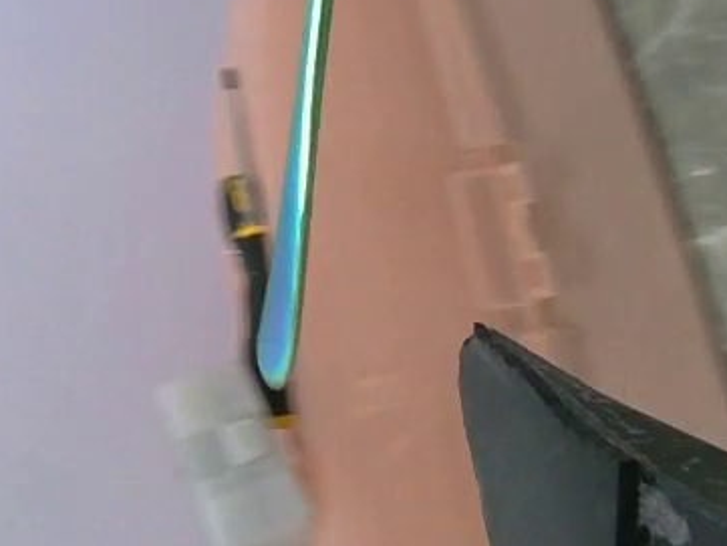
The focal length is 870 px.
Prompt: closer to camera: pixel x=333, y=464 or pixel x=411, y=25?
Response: Pixel x=333, y=464

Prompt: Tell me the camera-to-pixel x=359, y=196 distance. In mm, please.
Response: 422 mm

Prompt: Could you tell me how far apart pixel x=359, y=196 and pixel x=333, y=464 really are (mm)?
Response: 126 mm

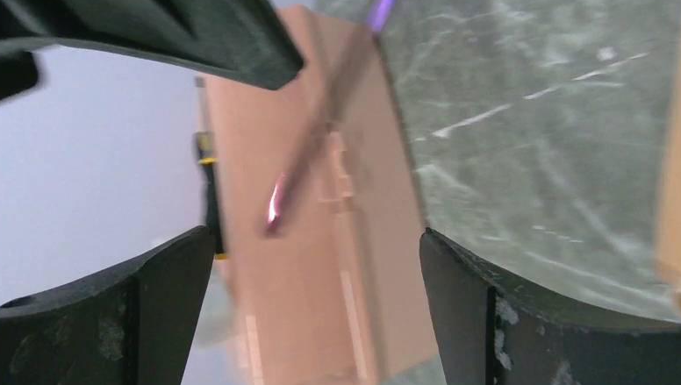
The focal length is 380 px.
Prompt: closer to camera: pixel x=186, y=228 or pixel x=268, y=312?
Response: Pixel x=268, y=312

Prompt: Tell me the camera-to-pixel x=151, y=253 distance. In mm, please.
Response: 108 mm

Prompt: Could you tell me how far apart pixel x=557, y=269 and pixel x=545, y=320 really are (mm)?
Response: 260 mm

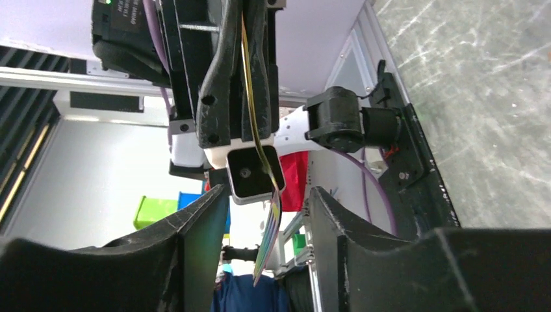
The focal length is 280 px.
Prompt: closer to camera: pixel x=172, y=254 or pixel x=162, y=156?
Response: Pixel x=172, y=254

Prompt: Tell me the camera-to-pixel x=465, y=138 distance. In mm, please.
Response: 337 mm

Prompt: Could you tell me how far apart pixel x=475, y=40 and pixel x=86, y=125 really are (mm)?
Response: 3688 mm

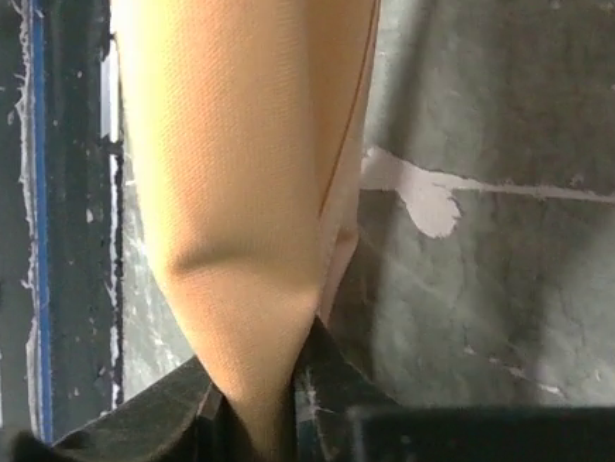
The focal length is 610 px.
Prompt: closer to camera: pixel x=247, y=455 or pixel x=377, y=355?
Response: Pixel x=247, y=455

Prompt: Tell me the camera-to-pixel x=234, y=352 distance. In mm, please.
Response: 92 mm

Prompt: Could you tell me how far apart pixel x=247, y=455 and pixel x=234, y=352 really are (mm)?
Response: 20 mm

